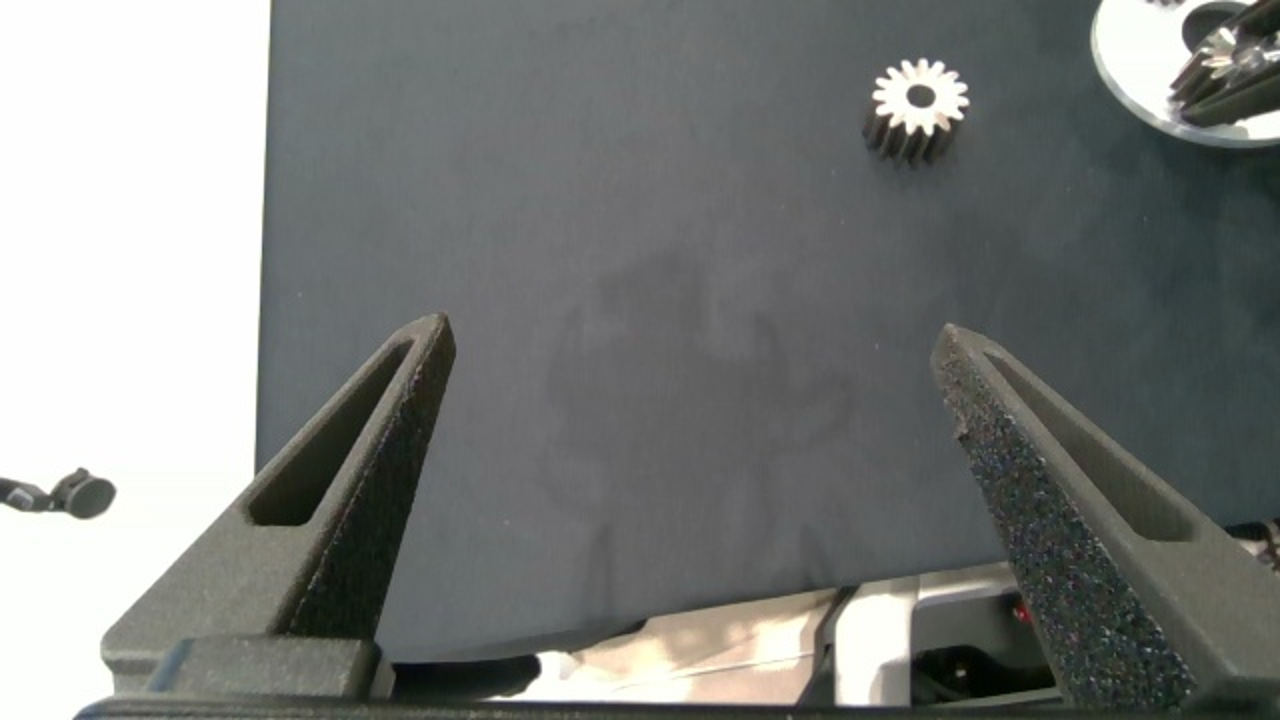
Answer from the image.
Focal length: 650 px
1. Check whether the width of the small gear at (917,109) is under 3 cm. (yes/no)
no
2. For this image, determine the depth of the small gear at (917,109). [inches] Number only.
13.9
